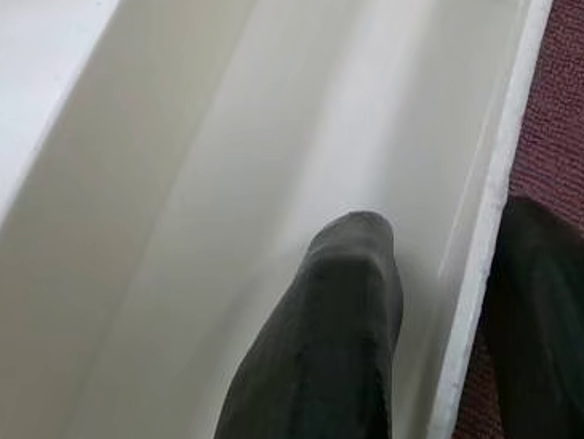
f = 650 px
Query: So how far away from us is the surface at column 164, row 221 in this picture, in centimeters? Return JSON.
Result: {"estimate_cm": 14.0}
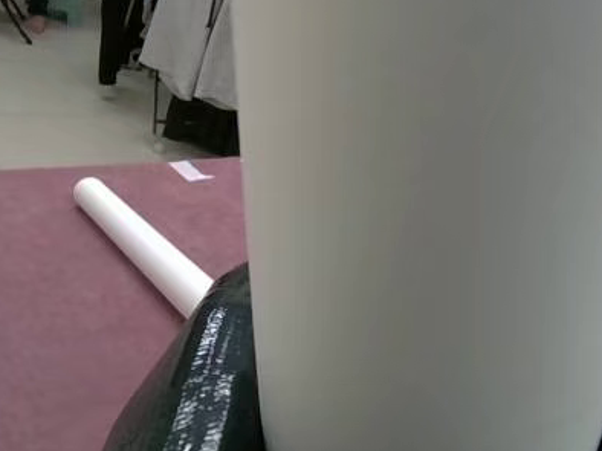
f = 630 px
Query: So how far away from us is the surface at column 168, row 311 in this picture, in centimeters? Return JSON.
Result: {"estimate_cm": 43.9}
